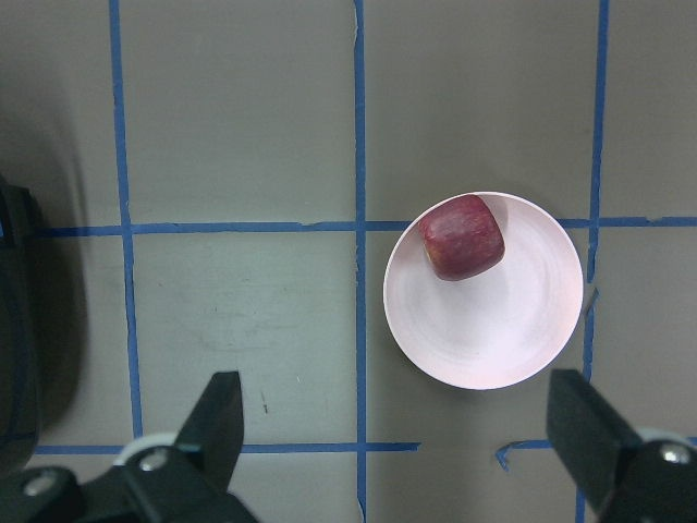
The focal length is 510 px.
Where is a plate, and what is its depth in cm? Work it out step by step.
Position in the image: (490, 338)
Edges: (385, 297), (582, 284)
Size in the image = sqrt((582 - 385)^2 + (297 - 284)^2) = 197 px
Physical size ≈ 19.6 cm
Distance from the camera = focal length * physical size / size in the image = 510 * 19.6 / 197 = 50.7 cm
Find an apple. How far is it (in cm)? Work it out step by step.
Position in the image: (463, 235)
Edges: (446, 201), (476, 275)
Size in the image = sqrt((476 - 446)^2 + (275 - 201)^2) = 80 px
Physical size ≈ 7.2 cm
Distance from the camera = focal length * physical size / size in the image = 510 * 7.2 / 80 = 45.9 cm
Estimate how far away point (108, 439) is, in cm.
54.3
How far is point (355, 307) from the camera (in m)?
0.530
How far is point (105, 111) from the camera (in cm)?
50.6
